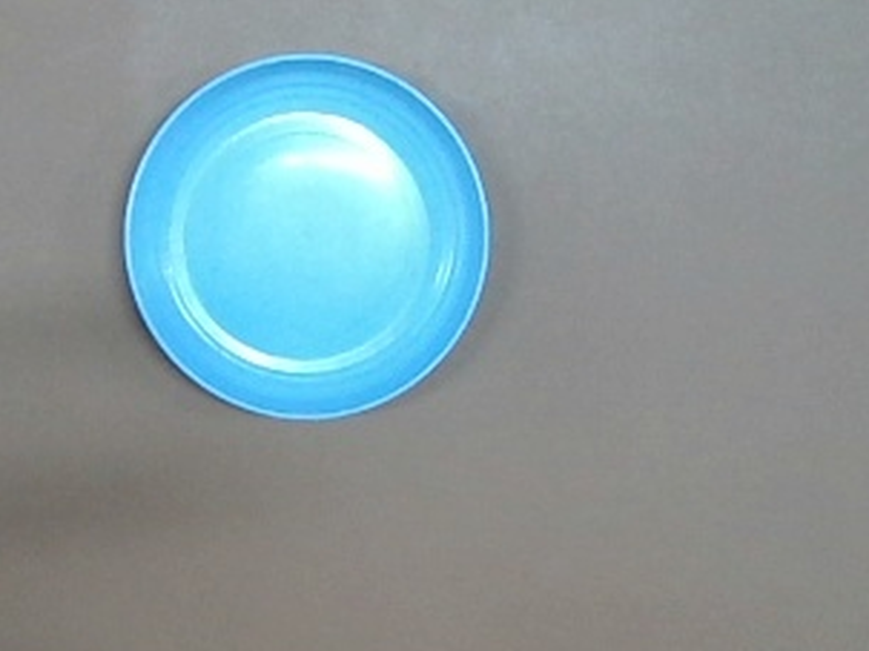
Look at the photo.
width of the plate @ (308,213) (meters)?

0.195 meters

